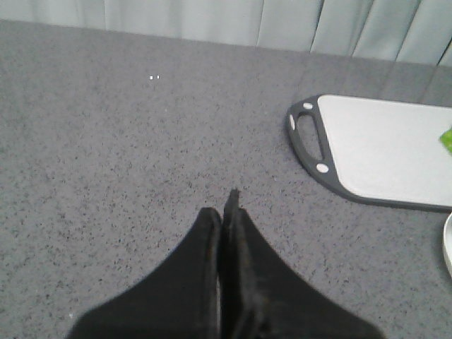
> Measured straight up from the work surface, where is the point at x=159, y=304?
23.6 centimeters
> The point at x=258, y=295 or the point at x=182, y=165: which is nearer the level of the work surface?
the point at x=182, y=165
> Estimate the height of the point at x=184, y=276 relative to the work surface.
22.9 centimeters
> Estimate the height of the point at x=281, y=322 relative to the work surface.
24.0 centimeters
